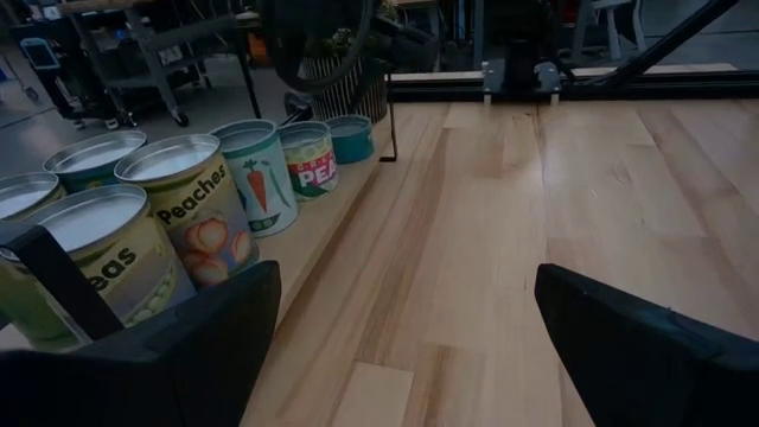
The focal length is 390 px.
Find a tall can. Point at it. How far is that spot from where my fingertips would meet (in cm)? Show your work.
Where the fingertips would meet: pixel (417, 284), depth ≈ 11.0 cm
Tall can: pixel (304, 135), depth ≈ 38.6 cm
Ahead = object depth - fingertip depth = 38.6 - 11.0 = 27.6 cm
Right of the fingertips ≈ -8.8 cm
Down from the fingertips ≈ -10.1 cm
Straight-line distance = √(ahead² + right² + down²) = √(27.6² + (-8.8)² + (-10.1)²) = 30.7 cm
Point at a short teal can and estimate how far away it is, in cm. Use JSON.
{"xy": [351, 141], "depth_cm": 42.7}
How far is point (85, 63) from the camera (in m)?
3.293
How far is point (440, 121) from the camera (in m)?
0.625
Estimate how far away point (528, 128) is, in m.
0.567
